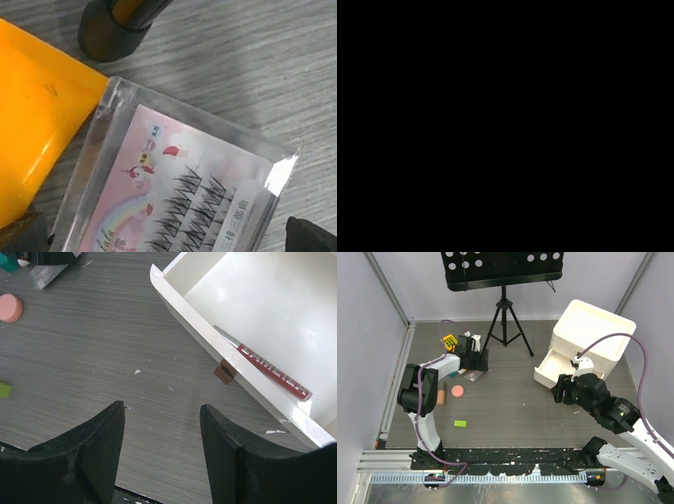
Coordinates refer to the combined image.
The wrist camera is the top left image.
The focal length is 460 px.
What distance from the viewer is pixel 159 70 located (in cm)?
15.5

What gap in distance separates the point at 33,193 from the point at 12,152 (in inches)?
0.59

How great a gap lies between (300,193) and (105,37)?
0.093m

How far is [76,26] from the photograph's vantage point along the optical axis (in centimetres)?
14.9

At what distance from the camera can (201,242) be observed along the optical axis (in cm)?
15.5

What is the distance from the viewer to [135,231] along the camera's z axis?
155mm

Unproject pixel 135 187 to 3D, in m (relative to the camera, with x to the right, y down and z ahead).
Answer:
(-0.011, 0.021, 0.155)

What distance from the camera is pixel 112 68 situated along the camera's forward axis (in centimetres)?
15.2

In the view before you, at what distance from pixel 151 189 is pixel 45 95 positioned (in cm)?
4.6

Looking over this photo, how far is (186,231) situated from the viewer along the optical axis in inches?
6.11

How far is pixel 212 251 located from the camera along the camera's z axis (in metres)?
0.156

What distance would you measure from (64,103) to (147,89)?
2.9 cm

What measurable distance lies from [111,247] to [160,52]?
69 millimetres

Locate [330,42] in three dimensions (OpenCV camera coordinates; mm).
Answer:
(57, -29, 164)

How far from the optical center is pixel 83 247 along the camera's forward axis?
6.17 inches

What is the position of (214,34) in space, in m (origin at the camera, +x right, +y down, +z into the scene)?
(0.015, -0.030, 0.156)

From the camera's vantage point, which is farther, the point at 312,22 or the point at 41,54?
the point at 312,22

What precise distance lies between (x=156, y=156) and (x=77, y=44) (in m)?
0.045

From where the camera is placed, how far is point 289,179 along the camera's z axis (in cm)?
16.7
